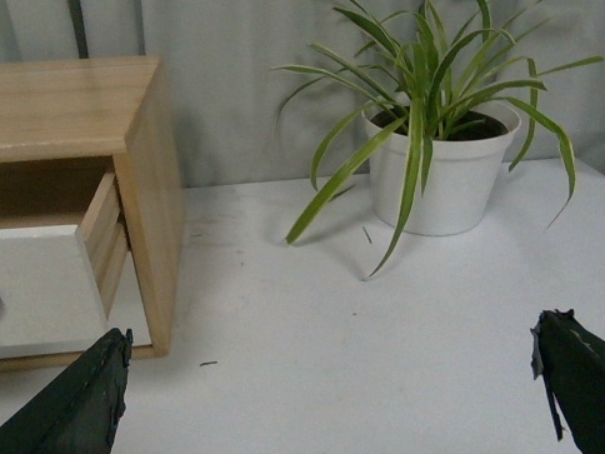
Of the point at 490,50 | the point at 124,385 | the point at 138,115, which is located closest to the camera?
the point at 124,385

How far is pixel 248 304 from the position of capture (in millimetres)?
517

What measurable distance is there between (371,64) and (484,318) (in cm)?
35.7

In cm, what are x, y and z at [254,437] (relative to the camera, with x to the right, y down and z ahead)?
(-3.7, 16.2, 38.3)

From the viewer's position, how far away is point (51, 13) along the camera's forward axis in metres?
0.545

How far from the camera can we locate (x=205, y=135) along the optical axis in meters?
0.683

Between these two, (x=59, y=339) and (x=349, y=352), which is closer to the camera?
(x=59, y=339)

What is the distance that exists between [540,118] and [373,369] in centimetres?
28.8

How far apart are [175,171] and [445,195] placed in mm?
321

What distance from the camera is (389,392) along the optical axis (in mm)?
423

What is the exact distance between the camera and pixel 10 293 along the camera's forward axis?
0.270 metres

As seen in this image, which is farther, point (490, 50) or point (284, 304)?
point (490, 50)

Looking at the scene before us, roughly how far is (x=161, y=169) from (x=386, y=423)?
0.308 metres

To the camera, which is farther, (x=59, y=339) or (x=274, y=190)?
(x=274, y=190)

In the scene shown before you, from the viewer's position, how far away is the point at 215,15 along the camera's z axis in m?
0.593

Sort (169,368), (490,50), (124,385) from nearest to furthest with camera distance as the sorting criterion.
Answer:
(124,385) → (169,368) → (490,50)

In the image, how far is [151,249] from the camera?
39.9 cm

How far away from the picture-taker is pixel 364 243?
0.613 metres

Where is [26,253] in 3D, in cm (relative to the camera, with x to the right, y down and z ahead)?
(-14.9, 1.4, 25.8)

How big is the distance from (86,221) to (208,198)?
1.403 ft

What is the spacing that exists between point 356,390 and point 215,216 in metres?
0.331

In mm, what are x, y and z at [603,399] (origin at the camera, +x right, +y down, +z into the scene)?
(49, 28, 85)

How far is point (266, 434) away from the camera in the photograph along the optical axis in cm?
38.6
